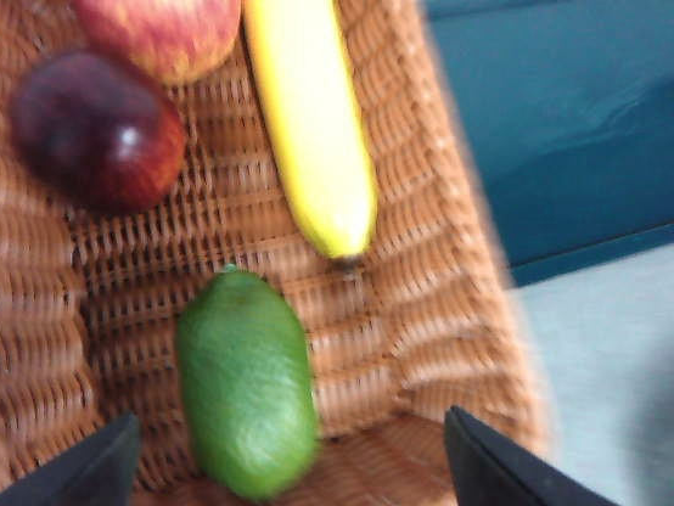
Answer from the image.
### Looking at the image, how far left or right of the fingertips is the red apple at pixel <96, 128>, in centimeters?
left: 6.9 cm

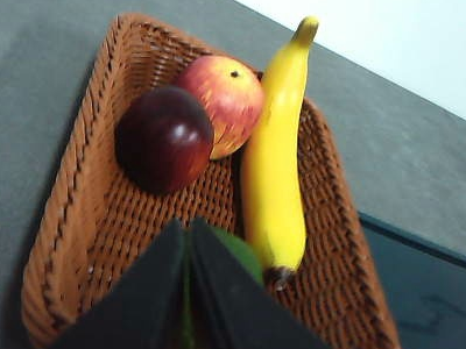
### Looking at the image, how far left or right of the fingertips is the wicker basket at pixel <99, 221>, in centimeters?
left: 5.3 cm

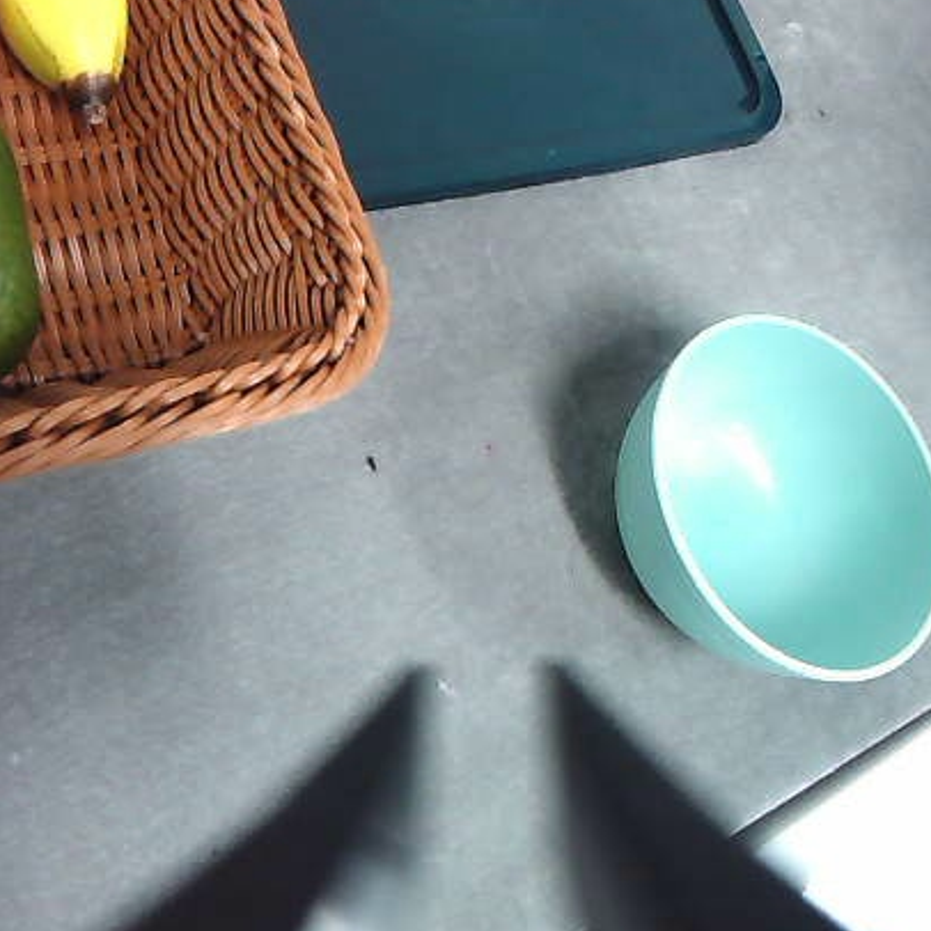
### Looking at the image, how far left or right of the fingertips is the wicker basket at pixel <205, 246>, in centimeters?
left: 8.4 cm

